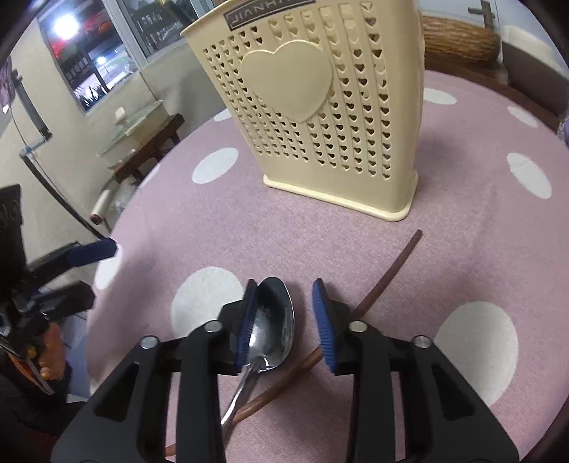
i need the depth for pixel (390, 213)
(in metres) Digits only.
0.140
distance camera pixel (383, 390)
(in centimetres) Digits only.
4.6
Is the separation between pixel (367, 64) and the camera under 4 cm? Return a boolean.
False
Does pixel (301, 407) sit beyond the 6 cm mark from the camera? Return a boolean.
True
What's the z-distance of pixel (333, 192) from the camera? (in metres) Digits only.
0.160
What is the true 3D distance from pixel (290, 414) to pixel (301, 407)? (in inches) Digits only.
0.3
